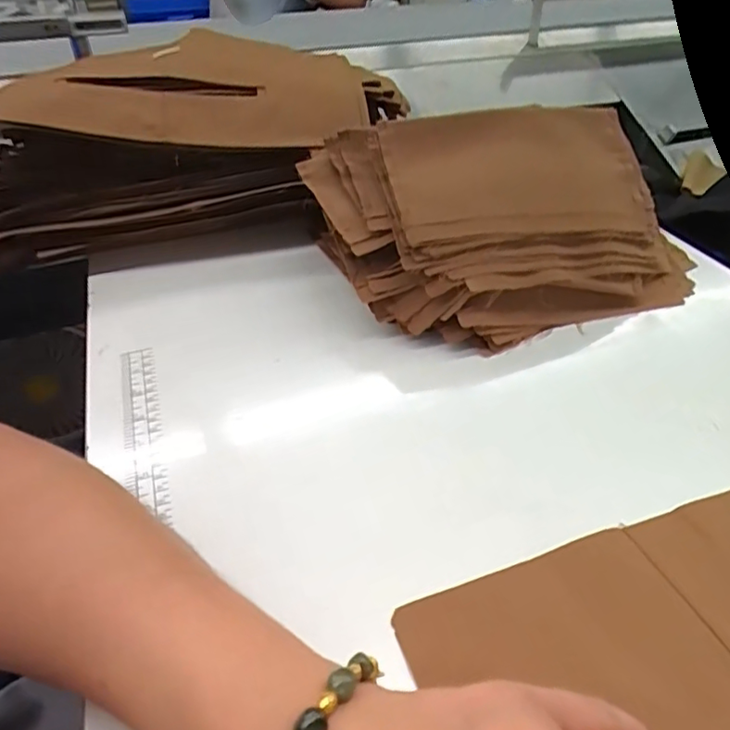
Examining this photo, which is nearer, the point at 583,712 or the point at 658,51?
the point at 583,712

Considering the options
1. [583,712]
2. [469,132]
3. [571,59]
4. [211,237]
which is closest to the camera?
[583,712]

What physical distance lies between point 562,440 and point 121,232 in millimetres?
401

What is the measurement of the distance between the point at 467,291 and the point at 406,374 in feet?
0.24

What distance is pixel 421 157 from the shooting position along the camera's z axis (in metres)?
0.44

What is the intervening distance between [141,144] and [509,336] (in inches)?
13.82

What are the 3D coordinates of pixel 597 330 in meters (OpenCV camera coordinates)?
(0.179, -0.027, 0.442)

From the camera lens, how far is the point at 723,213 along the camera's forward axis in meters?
1.22

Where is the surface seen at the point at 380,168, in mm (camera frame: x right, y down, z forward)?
(12, -152, 444)

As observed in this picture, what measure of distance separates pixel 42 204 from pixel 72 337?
27.0cm

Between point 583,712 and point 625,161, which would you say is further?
point 625,161

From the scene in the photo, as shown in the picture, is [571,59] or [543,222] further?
[571,59]

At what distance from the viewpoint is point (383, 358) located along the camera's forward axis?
0.42m

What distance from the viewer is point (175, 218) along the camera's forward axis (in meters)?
0.50

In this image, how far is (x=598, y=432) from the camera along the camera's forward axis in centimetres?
42.8

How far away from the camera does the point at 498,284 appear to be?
41.1 cm

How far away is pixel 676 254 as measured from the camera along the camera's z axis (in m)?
0.51

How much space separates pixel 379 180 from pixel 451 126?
72 mm

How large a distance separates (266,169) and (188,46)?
0.17 m

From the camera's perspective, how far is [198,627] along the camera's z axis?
20.7 cm

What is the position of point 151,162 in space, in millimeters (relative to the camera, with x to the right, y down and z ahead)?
(-194, -184, 522)

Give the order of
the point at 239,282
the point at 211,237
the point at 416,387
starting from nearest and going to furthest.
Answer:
the point at 416,387, the point at 239,282, the point at 211,237

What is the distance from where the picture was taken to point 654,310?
1.503 feet
